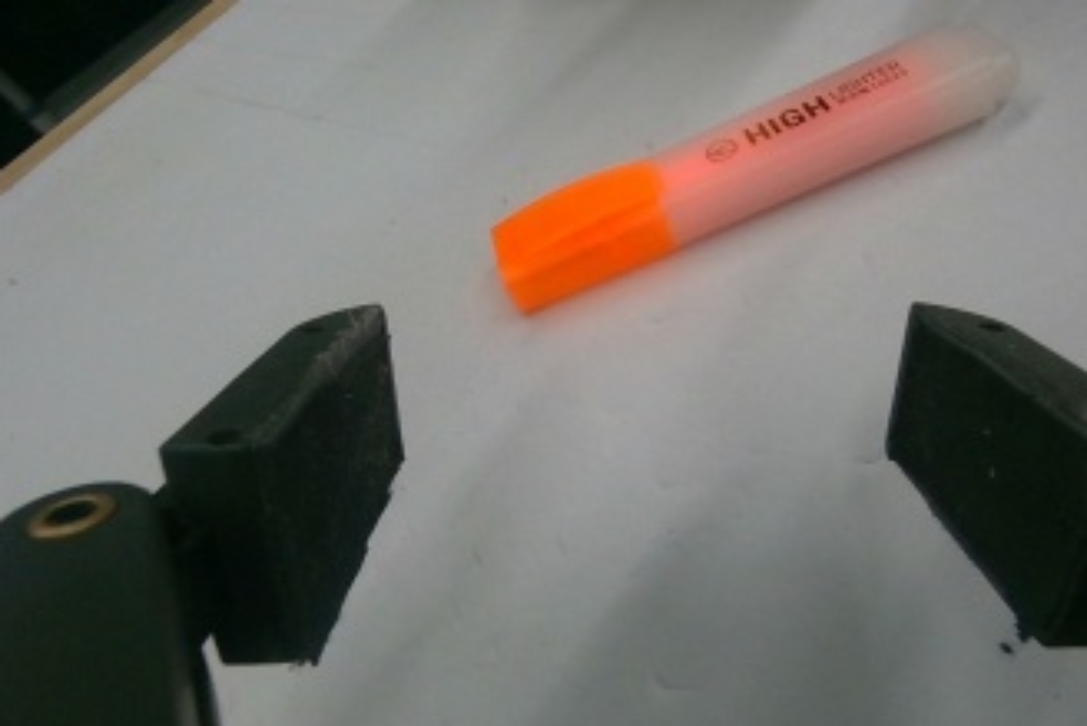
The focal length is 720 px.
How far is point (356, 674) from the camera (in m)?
0.133
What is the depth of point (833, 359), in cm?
13.9
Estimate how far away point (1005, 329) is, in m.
0.092
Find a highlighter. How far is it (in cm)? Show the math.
Location: (932, 84)
Edges: (499, 270), (1008, 53)
Apparent span = sqrt((1008 - 499)**2 + (270 - 53)**2) = 553 px
Physical span ~ 12.0 cm
Depth = focal length * physical span / apparent span = 720 * 12.0 / 553 = 15.6 cm
